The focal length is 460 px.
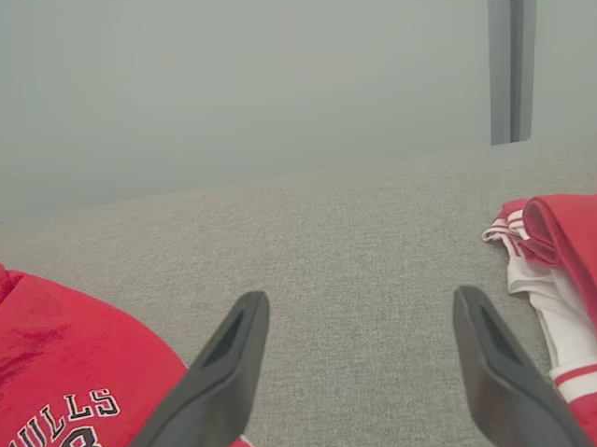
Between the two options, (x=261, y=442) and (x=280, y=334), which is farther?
(x=280, y=334)

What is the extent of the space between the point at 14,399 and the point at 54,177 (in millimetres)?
754

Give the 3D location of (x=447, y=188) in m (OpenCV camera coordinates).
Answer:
(0.124, -0.030, 0.374)

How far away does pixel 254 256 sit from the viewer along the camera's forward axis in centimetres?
34.0

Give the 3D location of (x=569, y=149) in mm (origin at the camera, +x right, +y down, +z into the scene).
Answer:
(247, -68, 401)

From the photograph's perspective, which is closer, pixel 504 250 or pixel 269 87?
pixel 504 250

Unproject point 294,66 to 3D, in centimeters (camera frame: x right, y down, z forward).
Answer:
(-0.4, -24.1, 73.9)

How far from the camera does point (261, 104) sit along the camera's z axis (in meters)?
0.779

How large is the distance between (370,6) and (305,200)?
40.5 cm

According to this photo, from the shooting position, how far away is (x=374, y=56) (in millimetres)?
713

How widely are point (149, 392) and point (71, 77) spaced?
0.725 metres

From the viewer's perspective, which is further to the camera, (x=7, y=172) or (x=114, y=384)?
(x=7, y=172)

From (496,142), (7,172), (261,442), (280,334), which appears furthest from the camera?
(7,172)

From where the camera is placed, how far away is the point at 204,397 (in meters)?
0.077

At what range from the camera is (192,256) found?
0.361m

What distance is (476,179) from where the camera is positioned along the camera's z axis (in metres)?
0.377

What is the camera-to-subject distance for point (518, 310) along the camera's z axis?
232 millimetres

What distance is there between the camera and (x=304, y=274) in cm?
30.3

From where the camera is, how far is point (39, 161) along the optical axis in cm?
89.8

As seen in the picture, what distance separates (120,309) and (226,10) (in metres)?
0.540

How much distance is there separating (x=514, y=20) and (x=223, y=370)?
73.5 cm

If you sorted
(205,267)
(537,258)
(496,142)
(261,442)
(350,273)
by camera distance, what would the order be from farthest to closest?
(496,142) → (205,267) → (350,273) → (537,258) → (261,442)

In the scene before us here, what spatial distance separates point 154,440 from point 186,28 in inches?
29.78
